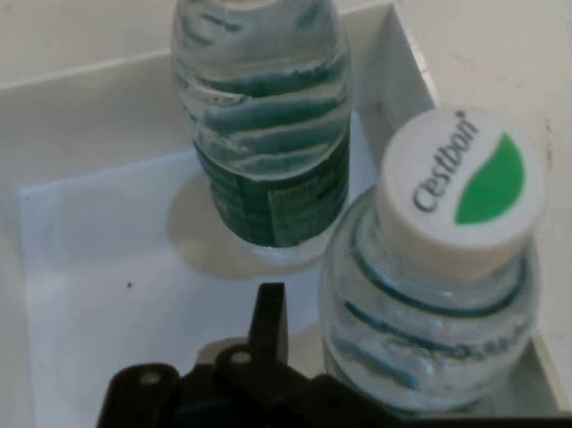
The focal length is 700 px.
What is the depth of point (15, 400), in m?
0.286
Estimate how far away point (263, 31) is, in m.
0.194
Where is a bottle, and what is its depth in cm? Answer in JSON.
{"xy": [429, 282], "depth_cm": 14.7}
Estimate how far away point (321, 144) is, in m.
0.236
